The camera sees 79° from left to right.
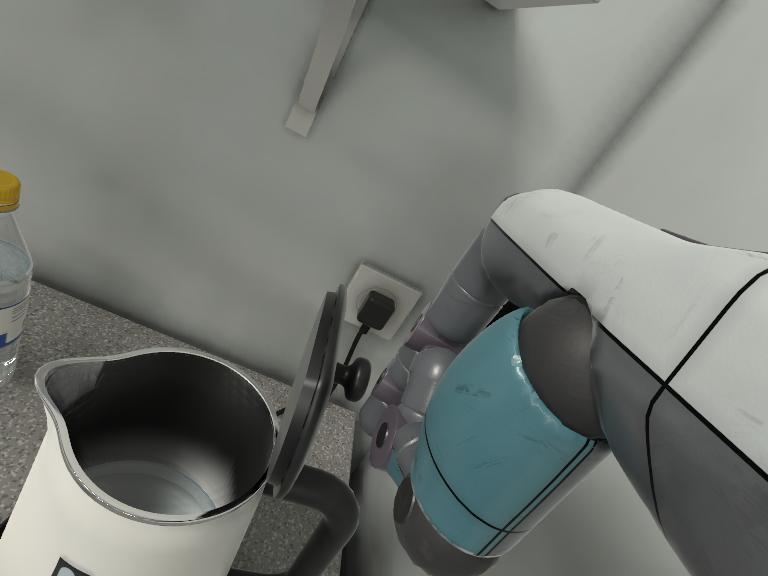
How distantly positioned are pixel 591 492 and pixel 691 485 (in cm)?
28.4

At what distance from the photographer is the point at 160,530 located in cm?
22.8

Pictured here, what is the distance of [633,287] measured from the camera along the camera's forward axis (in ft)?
0.277

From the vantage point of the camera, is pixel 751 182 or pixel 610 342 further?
pixel 751 182

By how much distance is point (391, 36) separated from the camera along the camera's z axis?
0.432 metres

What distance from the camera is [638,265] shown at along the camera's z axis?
87 mm

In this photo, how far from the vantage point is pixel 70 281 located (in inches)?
22.67

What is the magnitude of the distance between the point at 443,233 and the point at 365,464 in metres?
0.389

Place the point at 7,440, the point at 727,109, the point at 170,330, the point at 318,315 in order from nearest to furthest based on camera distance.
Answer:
the point at 318,315 < the point at 727,109 < the point at 7,440 < the point at 170,330

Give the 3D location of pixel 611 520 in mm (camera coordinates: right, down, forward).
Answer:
(141, 144, 287)

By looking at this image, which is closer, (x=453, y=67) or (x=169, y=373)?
(x=169, y=373)

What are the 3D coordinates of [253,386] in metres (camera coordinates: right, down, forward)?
(-0.090, 0.068, 0.319)

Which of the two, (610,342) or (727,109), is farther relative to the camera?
(727,109)

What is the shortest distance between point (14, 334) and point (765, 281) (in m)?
0.519

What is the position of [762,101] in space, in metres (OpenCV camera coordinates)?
(0.264, -0.130, 0.324)

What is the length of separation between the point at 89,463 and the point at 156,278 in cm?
25.8

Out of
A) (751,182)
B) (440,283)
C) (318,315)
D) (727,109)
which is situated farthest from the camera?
(440,283)

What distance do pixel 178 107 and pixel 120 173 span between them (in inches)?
4.11

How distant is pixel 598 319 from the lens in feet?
0.286

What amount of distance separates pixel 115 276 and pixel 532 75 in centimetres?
52.5

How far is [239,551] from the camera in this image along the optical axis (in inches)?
17.18

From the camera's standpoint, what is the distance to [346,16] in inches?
14.02

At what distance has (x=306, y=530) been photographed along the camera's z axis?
1.592ft
